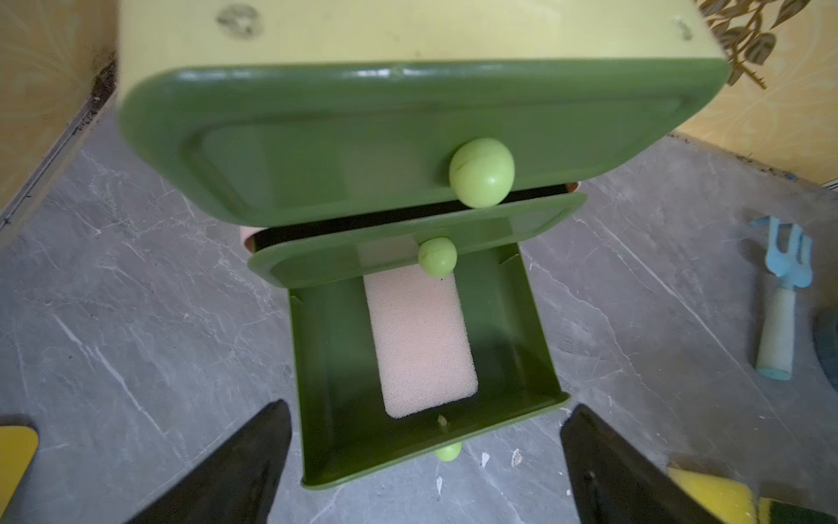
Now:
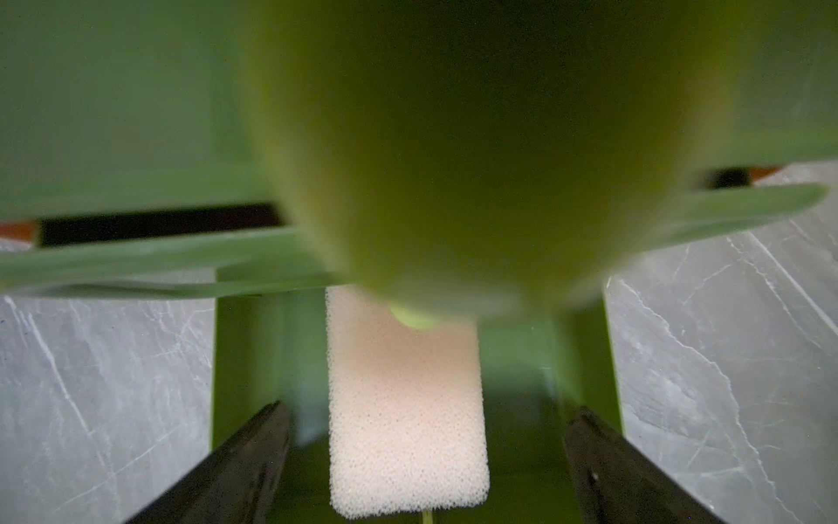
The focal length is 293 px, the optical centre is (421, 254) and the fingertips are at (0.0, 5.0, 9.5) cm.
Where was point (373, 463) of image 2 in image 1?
[408, 382]
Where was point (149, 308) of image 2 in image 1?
[204, 327]
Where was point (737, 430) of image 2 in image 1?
[616, 347]
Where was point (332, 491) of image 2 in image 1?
[386, 403]
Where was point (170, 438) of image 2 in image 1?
[234, 424]
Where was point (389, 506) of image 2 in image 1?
[422, 406]
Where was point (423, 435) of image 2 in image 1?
[435, 360]
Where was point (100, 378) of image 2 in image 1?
[168, 389]
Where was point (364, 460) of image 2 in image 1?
[402, 381]
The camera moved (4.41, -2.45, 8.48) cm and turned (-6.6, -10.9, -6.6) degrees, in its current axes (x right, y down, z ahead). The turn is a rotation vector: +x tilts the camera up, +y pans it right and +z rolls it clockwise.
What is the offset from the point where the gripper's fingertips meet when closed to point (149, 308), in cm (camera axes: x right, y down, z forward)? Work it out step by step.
Match in image 1: (204, 327)
Lens distortion: small
Corrected for the turn = (204, 327) rotated by (6.6, 10.9, 6.6) degrees = (279, 267)
Disparity in x = 279 - 149 = 130 px
Pixels from centre = 279 - 421 = -142 px
Depth = (focal length * move right - pixels from centre * move ahead) / disparity = (293 * 4.41 - (-142) * 8.48) / 130 = (1292.13 - (-1204.16)) / 130 = 2496.29 / 130 = 19.2 cm
Right of the camera ~ -17.9 cm
Down from the camera ~ 3.3 cm
From the fingertips = (right, down, depth) - fingertips = (-17.9, 3.3, 19.2) - (0.0, 5.0, 9.5) = (-17.9, -1.7, 9.7) cm
Between the fingers? no
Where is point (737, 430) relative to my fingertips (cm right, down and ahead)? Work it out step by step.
Match in image 1: (616, 347)
Lens distortion: small
Corrected for the turn = (616, 347) rotated by (6.6, 10.9, 6.6) degrees = (687, 350)
Disparity in y = 350 - 430 = -80 px
Pixels from centre = 350 - 254 = 96 px
Depth = (focal length * move down - pixels from centre * move ahead) / disparity = (293 * (-2.45) - 96 * 8.48) / (-80) = (-717.85 - 814.08) / (-80) = -1531.93 / (-80) = 19.1 cm
Right of the camera ~ 20.7 cm
Down from the camera ~ 10.8 cm
From the fingertips = (right, down, depth) - fingertips = (20.7, 10.8, 19.1) - (0.0, 5.0, 9.5) = (20.7, 5.8, 9.6) cm
Between the fingers? no
